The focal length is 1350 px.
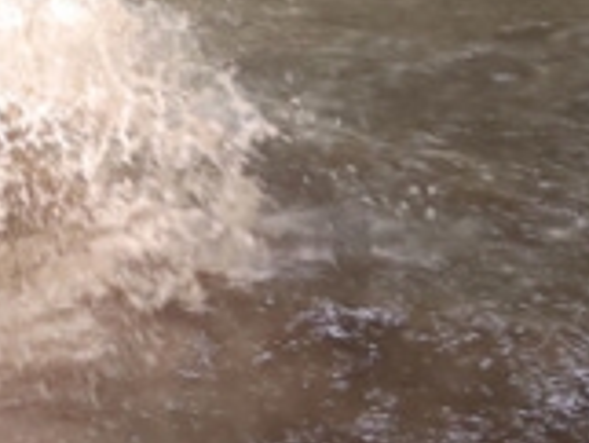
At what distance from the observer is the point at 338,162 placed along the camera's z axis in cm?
743

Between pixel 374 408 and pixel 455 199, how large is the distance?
244cm

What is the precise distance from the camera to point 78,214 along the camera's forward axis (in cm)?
598

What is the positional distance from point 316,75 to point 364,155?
6.80 feet

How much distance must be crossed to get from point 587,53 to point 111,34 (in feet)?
14.4

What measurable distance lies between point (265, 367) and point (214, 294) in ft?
2.30

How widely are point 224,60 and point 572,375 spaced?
17.8 feet

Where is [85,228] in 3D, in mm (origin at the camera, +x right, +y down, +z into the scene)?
(-914, 31, 5863)

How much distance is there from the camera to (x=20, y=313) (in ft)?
16.7

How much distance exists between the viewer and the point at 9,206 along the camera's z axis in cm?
590

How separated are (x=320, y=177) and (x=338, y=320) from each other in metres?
1.94

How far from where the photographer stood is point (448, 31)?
36.3 feet

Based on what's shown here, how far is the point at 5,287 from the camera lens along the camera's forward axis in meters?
5.30

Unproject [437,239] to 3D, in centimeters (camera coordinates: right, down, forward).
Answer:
(61, 9, 632)

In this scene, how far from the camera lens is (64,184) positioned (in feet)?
20.2

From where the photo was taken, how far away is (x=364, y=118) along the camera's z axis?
8.37 metres

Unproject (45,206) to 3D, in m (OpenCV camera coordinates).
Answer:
(-1.11, -0.07, 5.98)

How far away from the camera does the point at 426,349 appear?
201 inches
